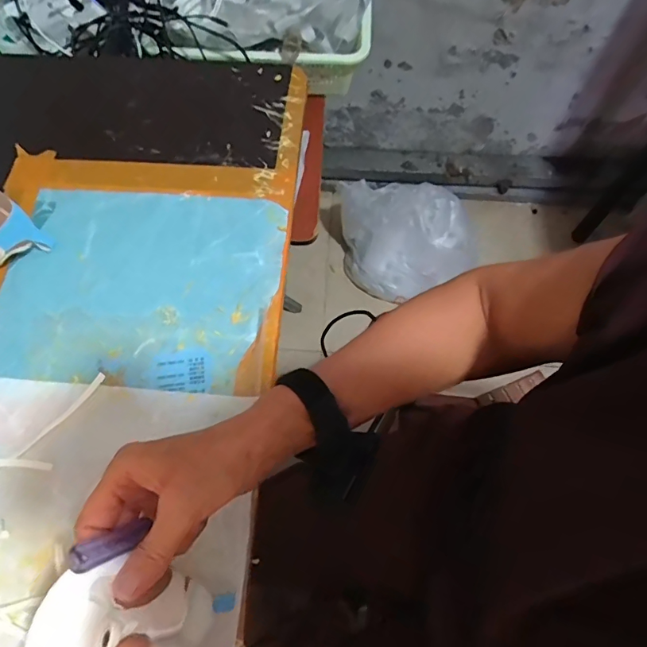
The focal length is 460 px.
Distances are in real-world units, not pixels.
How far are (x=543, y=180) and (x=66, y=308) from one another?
128.4 centimetres

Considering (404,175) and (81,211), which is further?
(404,175)

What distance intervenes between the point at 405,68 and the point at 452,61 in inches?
4.23

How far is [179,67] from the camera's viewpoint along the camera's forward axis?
0.551 m

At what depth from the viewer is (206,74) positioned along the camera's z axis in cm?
55.2

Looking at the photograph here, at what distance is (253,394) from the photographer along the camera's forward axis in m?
0.405

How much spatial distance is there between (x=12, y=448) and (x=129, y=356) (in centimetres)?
12.1

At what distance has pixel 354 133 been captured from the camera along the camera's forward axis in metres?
1.261

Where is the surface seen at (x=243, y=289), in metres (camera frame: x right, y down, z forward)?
(-0.078, -0.033, 0.445)

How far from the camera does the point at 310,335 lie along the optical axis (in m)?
1.218

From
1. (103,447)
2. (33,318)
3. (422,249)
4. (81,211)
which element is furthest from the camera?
(422,249)

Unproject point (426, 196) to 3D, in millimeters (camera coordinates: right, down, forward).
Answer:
(271, -333, 1201)

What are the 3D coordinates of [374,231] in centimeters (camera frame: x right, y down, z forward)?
(12.9, -23.2, 115.3)

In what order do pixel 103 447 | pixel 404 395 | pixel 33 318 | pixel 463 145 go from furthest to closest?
1. pixel 463 145
2. pixel 33 318
3. pixel 103 447
4. pixel 404 395

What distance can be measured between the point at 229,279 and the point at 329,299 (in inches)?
32.05

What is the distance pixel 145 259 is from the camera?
1.507 feet

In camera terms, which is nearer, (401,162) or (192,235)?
(192,235)

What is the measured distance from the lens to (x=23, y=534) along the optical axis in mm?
369

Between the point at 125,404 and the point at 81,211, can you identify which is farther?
the point at 81,211

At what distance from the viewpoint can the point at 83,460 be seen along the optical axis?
38.6cm

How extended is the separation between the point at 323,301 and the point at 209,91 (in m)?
0.761

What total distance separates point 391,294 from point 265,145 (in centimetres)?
78.2

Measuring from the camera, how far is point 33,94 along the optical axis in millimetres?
543
